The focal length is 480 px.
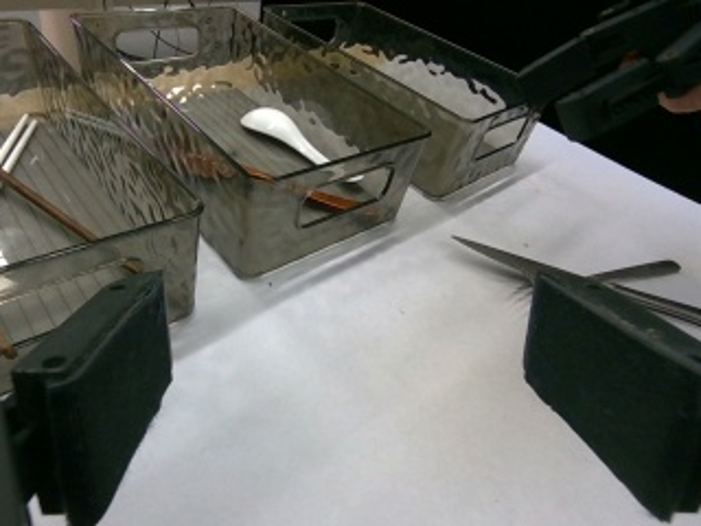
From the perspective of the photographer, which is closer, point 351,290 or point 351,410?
point 351,410

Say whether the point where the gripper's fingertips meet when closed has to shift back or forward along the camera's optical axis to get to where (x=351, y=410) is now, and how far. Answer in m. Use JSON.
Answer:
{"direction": "forward", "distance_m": 0.136}

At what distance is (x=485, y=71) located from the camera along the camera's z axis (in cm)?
49.7

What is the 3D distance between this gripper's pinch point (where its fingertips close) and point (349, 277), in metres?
0.209

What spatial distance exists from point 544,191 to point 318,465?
1.201 ft

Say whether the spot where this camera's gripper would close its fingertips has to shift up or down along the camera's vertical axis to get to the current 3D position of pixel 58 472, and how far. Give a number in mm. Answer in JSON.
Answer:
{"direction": "down", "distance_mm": 22}

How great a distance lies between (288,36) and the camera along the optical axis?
469 millimetres

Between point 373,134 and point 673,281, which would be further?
point 673,281

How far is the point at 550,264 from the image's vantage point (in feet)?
1.281

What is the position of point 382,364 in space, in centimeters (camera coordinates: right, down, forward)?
(1.8, 5.9, 27.7)

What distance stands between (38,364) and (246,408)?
0.182m

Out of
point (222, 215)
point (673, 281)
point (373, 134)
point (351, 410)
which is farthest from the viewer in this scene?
point (673, 281)

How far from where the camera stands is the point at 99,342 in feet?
0.228

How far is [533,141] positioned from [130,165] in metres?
0.454

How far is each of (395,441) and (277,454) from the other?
0.061 metres

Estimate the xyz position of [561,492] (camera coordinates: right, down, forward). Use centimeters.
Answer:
(10.6, 11.5, 24.6)

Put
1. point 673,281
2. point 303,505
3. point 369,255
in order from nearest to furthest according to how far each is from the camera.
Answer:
point 303,505, point 369,255, point 673,281

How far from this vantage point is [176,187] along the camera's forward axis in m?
0.236

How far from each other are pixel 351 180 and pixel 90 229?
0.202m

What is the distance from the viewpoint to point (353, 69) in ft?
1.380

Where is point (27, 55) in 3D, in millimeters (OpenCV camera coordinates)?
(-246, -158, 341)

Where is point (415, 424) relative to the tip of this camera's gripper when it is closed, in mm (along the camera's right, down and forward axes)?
(34, 77, 140)

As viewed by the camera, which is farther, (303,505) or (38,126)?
(38,126)

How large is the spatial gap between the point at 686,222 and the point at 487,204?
8.80 inches

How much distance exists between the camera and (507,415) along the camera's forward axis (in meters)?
0.273

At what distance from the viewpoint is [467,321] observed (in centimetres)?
32.0

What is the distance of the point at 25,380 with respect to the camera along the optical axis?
0.061 metres
